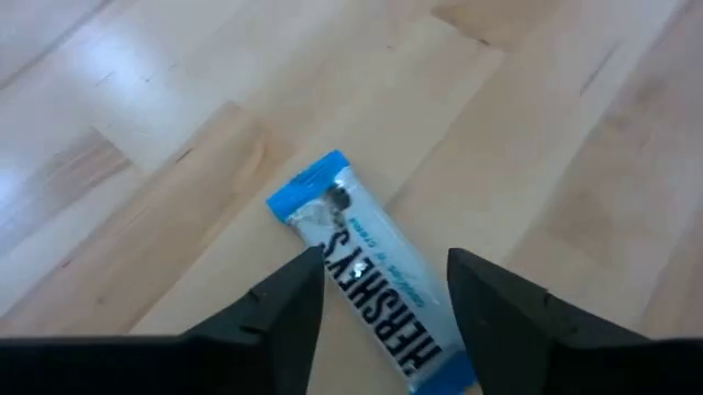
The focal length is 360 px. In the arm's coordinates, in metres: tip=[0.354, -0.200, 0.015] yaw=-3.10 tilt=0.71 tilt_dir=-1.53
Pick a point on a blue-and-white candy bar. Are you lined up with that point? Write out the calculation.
Blue-and-white candy bar: at (363, 275)
Spot straight below the gripper: (385, 269)
Error right in the picture: about -0.007 m
Error up in the picture: about -0.002 m
Picture right, in the arm's axes = (cos(yaw), sin(yaw)) = (cos(-3.10), sin(-3.10)) = (-0.999, -0.042)
Picture up, in the arm's axes = (-sin(yaw), cos(yaw)) = (0.042, -0.999)
Move = error right * picture right + error up * picture up = -0.007 * (-0.999, -0.042) + (-0.002) * (0.042, -0.999) = (0.007, 0.002) m
New position = tip + move = (0.354, -0.200) + (0.007, 0.002) = (0.361, -0.198) m
Distance to move = sqrt(0.007^2 + 0.002^2) = 0.007 m
Lined up (within 0.02 m)? 0.007 < 0.02, so yes
